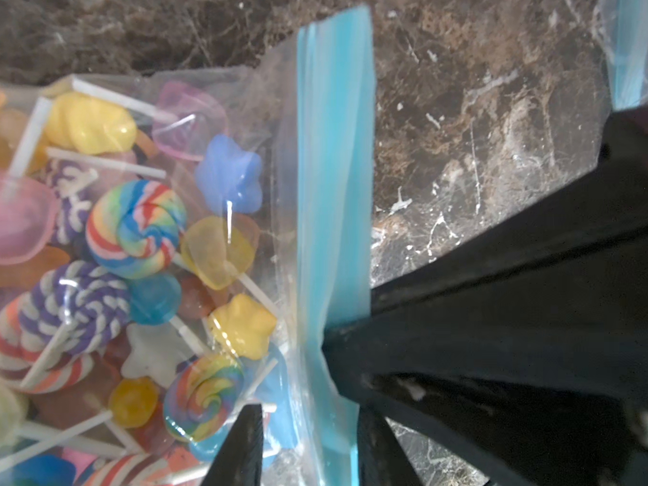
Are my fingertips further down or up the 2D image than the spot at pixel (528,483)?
up
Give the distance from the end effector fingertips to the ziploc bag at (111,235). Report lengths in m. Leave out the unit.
0.077
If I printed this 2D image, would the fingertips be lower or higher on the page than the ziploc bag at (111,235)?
lower
